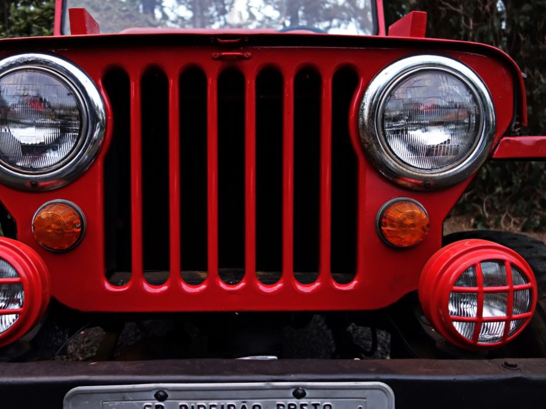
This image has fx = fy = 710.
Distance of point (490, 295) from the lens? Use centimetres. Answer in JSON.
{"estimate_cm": 97.8}
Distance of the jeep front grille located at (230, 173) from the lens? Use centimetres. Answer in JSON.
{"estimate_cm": 123.0}
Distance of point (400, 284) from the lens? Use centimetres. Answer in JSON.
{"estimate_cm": 108.3}
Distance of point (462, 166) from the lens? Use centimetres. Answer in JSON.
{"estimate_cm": 103.8}
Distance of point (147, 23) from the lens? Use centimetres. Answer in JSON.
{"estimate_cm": 161.1}
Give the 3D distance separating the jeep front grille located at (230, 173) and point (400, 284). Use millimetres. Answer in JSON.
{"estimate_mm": 345}
